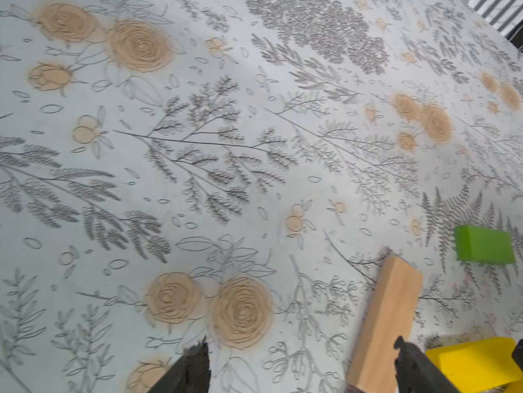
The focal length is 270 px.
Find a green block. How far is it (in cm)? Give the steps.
Location: (483, 245)
Opposite edges: (482, 262), (486, 228)
Size in the image = √((486 − 482)² + (262 − 228)²) = 34 px
Real size ≈ 3.2 cm
Depth = focal length × real size ÷ size in the image = 270 × 3.2 ÷ 34 = 25.4 cm
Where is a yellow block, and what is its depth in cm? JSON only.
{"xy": [478, 365], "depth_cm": 21.0}
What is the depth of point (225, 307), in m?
0.160
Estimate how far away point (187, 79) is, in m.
0.188
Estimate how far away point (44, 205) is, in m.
0.139
